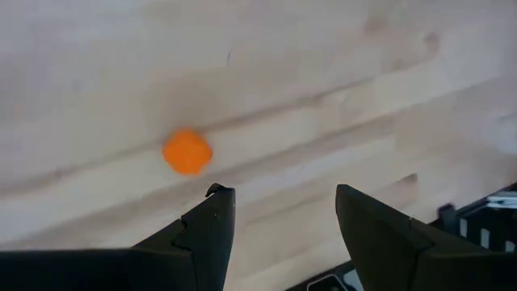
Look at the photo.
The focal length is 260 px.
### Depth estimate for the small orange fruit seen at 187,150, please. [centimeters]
22.5 centimeters

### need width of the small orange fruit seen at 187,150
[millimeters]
39 millimeters

